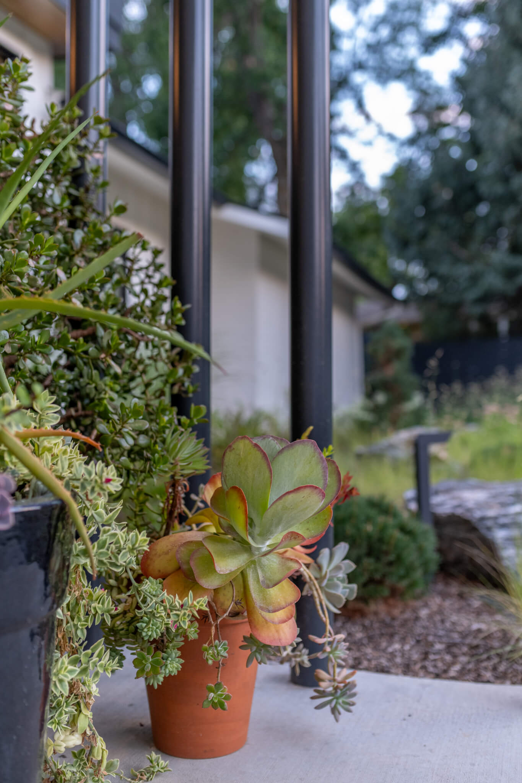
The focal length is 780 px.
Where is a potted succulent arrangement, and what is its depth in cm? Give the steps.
Position in the image: (246, 593)
Opposite edges: (195, 756), (296, 441)
Span in the image = √((296 − 195)² + (756 − 441)²) = 331 px
Actual span ≈ 47.6 cm
Depth = focal length × actual span / span in the image = 780 × 47.6 / 331 = 112.2 cm
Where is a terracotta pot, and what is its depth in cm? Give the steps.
Position in the image: (191, 693)
Opposite edges: (178, 757), (241, 618)
Span in the image = √((241 − 178)² + (757 − 618)²) = 153 px
Actual span ≈ 23.1 cm
Depth = focal length × actual span / span in the image = 780 × 23.1 / 153 = 117.8 cm
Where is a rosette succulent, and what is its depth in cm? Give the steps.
Position in the image: (253, 534)
Opposite edges: (210, 605), (306, 440)
Span in the image = √((306 − 210)² + (605 − 440)²) = 191 px
Actual span ≈ 27.0 cm
Depth = focal length × actual span / span in the image = 780 × 27.0 / 191 = 110.3 cm
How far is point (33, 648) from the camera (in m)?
0.898
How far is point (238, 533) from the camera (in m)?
1.100
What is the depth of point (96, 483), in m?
0.960
